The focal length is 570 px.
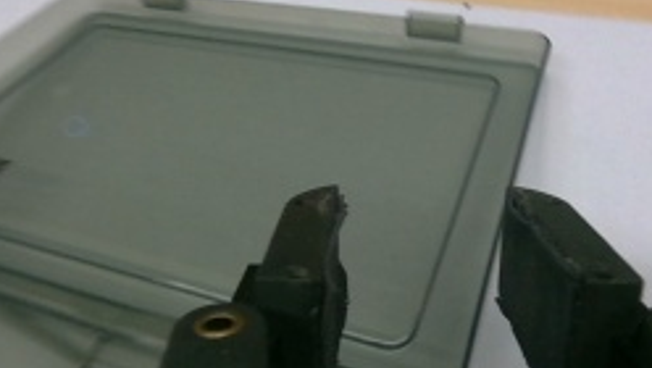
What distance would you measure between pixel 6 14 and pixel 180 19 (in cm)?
9.4

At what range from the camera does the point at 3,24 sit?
0.273 meters

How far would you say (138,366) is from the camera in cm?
15.1

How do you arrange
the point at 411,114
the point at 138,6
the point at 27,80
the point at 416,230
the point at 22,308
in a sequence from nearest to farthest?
the point at 22,308 < the point at 416,230 < the point at 411,114 < the point at 27,80 < the point at 138,6

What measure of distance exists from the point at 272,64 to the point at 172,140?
48 millimetres

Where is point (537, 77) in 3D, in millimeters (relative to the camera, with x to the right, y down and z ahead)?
(71, -36, 187)

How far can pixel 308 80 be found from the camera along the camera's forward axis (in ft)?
0.689

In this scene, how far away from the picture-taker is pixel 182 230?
0.569 ft

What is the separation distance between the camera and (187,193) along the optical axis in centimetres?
18.4

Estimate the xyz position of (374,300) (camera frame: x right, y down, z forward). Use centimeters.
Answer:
(1.3, 3.0, 14.6)

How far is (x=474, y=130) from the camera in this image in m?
0.179

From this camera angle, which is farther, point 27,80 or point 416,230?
point 27,80

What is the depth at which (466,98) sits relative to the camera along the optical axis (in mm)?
188

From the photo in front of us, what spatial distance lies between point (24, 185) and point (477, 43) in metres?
0.159

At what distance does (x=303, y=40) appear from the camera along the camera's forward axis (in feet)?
0.734

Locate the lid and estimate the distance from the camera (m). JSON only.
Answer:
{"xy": [211, 132], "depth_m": 0.201}

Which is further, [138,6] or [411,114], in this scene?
[138,6]

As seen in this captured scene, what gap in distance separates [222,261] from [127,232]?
0.033 meters
